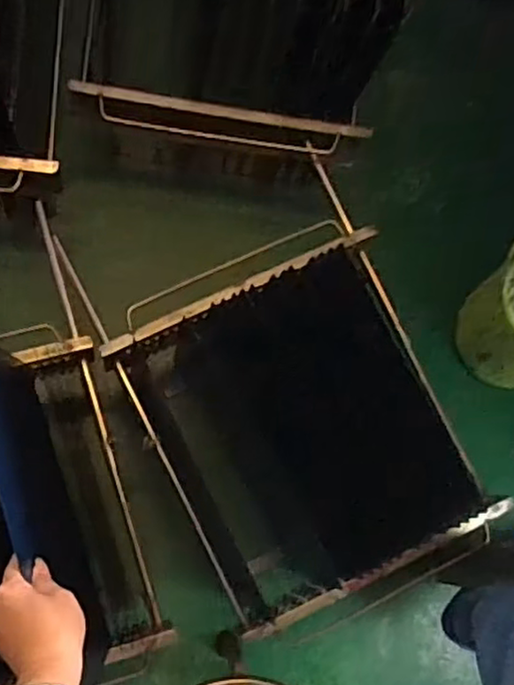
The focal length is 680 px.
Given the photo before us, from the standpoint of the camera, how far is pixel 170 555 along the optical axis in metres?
1.120

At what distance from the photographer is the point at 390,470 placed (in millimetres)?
957

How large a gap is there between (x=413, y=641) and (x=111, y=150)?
0.965 m

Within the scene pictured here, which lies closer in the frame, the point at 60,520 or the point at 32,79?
the point at 60,520

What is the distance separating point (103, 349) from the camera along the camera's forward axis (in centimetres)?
90.0

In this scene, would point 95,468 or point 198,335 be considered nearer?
point 95,468

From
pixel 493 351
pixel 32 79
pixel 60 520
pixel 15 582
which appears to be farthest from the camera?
pixel 493 351

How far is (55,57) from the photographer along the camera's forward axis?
99.9cm

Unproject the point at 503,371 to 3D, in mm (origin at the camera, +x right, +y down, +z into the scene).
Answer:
(406, 57, 1173)

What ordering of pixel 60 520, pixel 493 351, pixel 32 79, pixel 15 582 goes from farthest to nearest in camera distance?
pixel 493 351
pixel 32 79
pixel 60 520
pixel 15 582

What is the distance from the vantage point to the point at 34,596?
504mm

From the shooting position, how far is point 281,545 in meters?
0.999

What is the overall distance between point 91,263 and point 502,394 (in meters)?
0.777

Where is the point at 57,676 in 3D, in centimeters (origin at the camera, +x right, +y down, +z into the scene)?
(-14.8, 24.8, 46.1)

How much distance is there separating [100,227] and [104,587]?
0.620 meters

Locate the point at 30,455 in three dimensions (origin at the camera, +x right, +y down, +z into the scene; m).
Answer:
(-0.285, 0.142, 0.818)

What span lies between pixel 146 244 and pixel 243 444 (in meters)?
0.416

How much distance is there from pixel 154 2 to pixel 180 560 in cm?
81.7

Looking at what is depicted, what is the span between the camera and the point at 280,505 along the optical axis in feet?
3.309

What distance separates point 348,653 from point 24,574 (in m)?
0.722

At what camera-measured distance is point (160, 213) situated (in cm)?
121.7

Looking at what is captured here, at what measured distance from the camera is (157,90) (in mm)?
979

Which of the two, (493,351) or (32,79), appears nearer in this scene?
(32,79)
